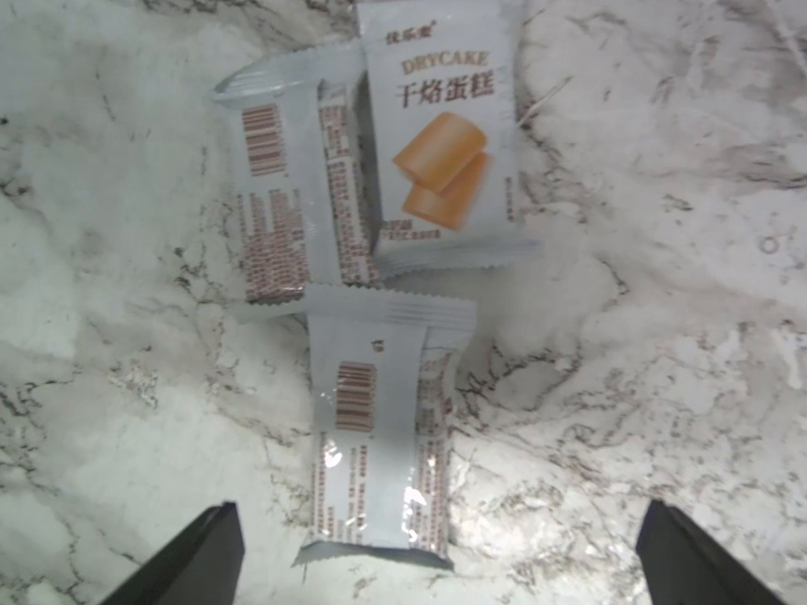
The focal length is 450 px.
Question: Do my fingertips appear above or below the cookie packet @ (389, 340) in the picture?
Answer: below

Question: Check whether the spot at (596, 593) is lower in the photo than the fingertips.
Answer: yes

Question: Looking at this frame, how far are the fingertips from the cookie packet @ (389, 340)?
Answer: approximately 0.053 m

